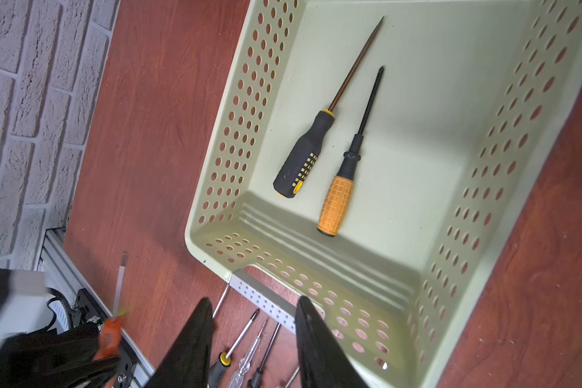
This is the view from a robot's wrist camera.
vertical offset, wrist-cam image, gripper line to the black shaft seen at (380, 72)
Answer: 7.8 cm up.
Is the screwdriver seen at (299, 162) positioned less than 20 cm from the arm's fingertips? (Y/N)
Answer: Y.
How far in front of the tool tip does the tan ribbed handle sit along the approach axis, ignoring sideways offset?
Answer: Approx. 12.9 cm.
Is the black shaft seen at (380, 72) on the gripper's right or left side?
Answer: Right.
